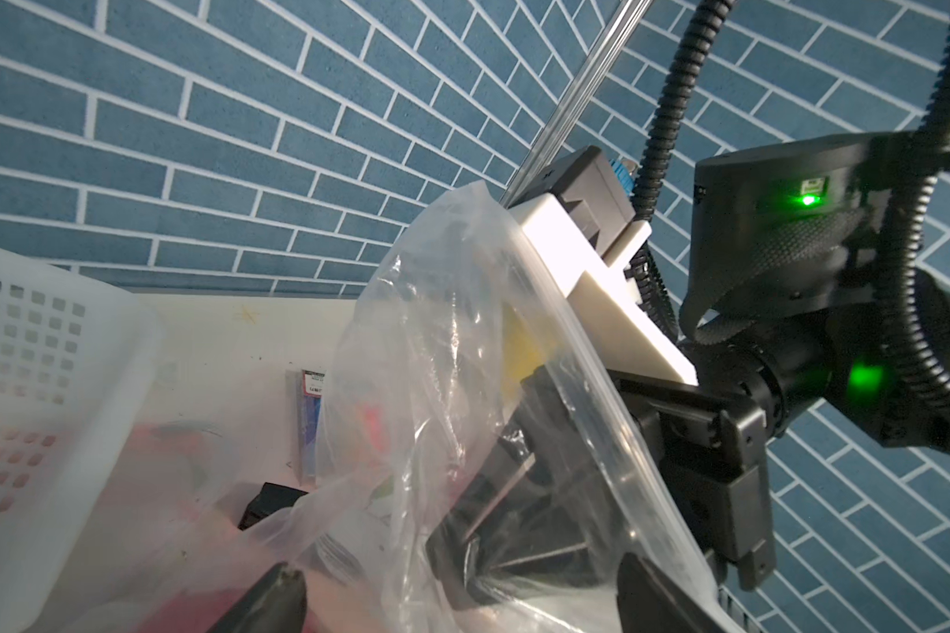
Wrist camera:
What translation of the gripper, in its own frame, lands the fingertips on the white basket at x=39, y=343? left by 29.2 cm, down by 3.1 cm, forward by 17.9 cm
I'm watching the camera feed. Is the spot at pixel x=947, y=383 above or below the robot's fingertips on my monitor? above
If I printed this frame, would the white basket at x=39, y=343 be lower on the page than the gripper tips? no
